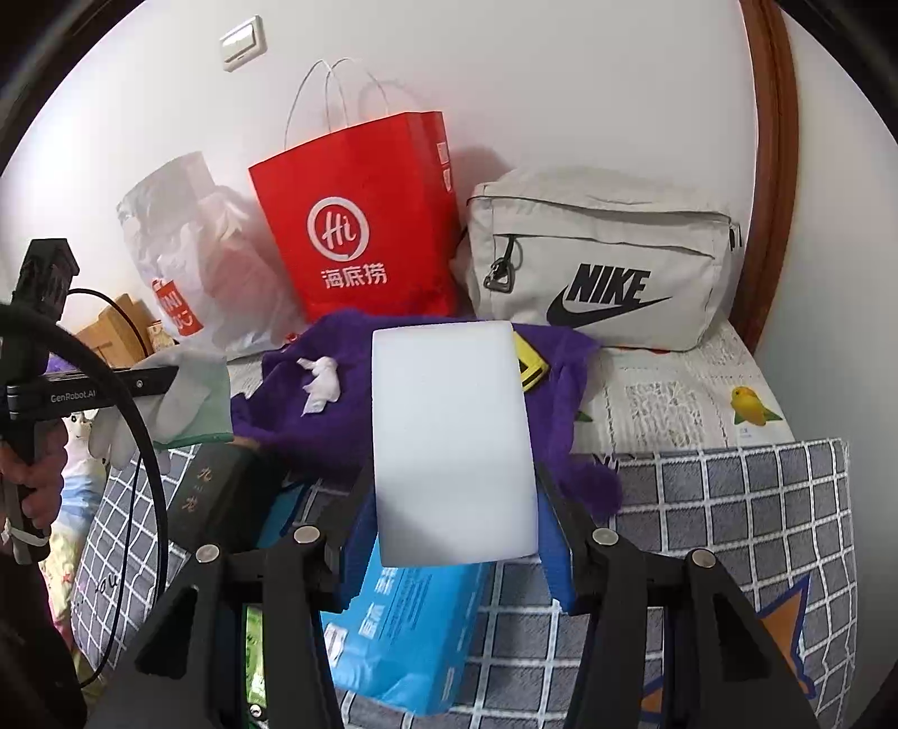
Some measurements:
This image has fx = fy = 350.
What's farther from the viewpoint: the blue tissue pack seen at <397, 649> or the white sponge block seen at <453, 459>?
blue tissue pack

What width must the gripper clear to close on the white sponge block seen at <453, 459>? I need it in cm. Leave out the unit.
4.7

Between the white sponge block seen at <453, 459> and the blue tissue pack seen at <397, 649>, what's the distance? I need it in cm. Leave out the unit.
12.9

